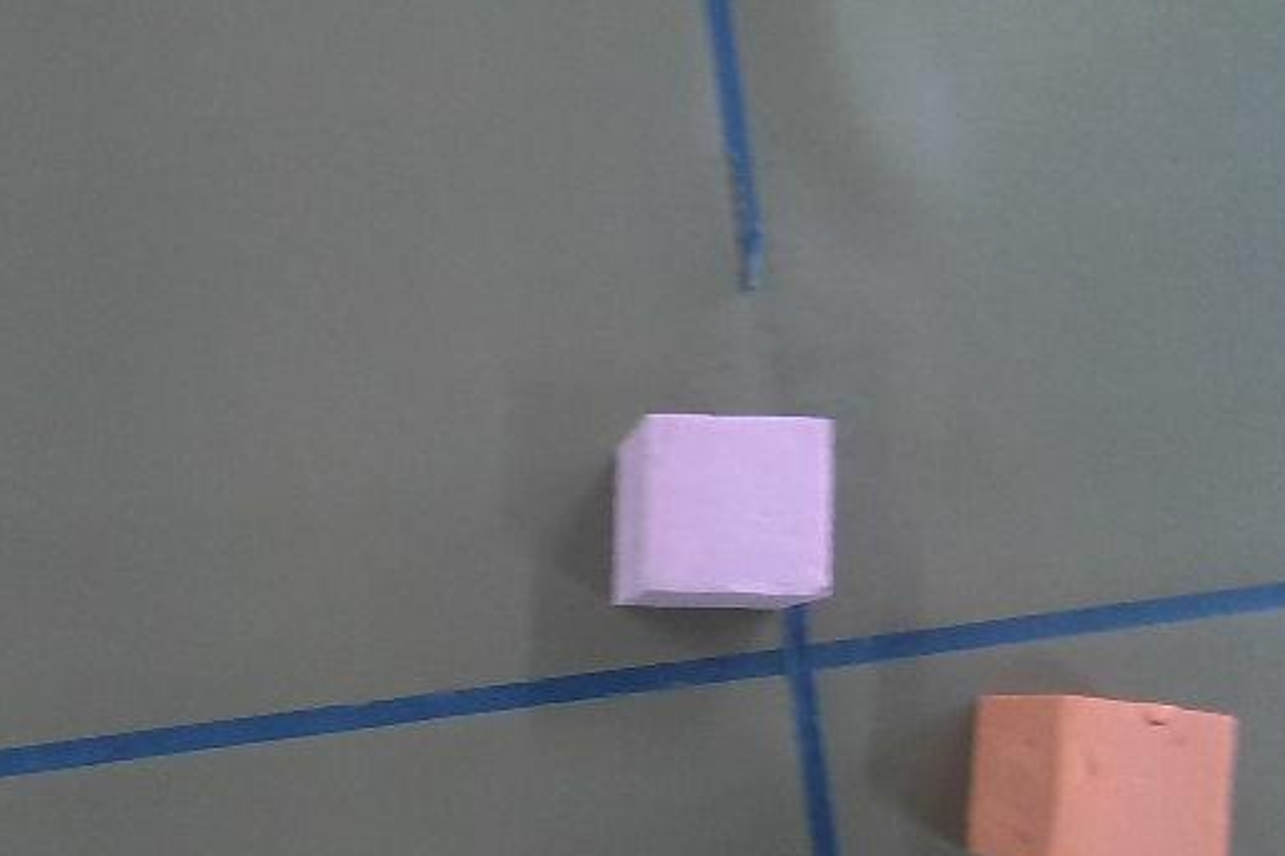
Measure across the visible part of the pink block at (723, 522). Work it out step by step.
Real size ≈ 5.8 cm
Opposite edges: (722, 605), (726, 417)
Size in pixels = √((726 - 722)² + (605 - 417)²) = 188 px
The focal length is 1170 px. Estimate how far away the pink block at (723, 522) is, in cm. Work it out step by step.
Depth = focal length · real size / size in pixels = 1170 · 5.8 / 188 = 36.1 cm
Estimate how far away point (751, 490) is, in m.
0.351
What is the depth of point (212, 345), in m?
0.410
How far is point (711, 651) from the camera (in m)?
0.419
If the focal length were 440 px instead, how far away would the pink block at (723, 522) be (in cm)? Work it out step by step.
Depth = focal length · real size / size in pixels = 440 · 5.8 / 188 = 13.6 cm
